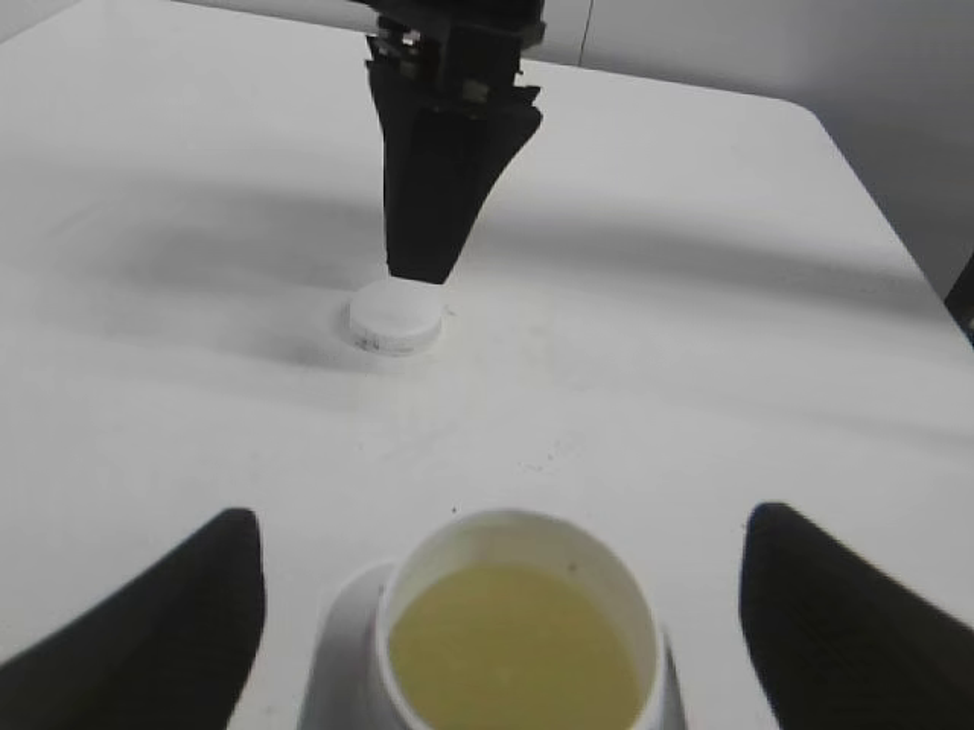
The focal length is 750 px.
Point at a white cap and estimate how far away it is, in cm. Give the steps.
Pixel: (393, 312)
Edge pixels: (350, 316), (440, 316)
Size in pixels = 440 - 350 = 90 px
Real size ~ 3.7 cm
Distance = focal length * real size / size in pixels = 750 * 3.7 / 90 = 30.8 cm
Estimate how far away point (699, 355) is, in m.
0.33
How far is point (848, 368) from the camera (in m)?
0.34
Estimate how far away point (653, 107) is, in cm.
54.0
